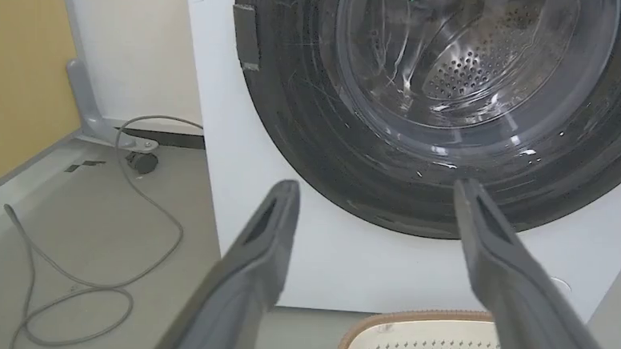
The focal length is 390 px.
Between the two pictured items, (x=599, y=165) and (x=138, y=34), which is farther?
(x=138, y=34)

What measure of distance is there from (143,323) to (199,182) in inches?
15.72

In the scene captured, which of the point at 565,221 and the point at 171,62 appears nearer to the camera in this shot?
the point at 565,221

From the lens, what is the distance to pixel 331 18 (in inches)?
16.44

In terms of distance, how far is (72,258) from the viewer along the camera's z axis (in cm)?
81.3

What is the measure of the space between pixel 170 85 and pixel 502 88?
0.85 meters

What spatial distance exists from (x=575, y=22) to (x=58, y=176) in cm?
112.3

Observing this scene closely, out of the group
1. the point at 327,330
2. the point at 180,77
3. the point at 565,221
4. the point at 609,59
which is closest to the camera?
the point at 609,59

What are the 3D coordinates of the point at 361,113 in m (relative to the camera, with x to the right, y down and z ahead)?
(0.061, -0.075, 0.476)

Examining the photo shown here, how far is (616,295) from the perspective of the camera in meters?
0.68

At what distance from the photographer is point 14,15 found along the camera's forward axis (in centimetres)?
85.5

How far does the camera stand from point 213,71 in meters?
0.46

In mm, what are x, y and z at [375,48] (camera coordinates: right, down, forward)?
(75, -147, 450)

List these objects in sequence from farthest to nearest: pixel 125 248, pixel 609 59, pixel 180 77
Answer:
pixel 180 77
pixel 125 248
pixel 609 59

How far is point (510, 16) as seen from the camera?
416mm

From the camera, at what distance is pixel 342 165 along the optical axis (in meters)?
0.47

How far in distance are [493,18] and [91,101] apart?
99.2 cm

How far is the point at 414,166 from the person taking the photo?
482mm

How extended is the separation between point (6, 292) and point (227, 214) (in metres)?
0.46

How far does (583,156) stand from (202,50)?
1.474ft

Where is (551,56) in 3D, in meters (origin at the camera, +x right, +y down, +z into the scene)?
(0.288, -0.143, 0.426)

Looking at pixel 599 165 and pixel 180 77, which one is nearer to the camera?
pixel 599 165

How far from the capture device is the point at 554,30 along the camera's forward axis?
1.348ft
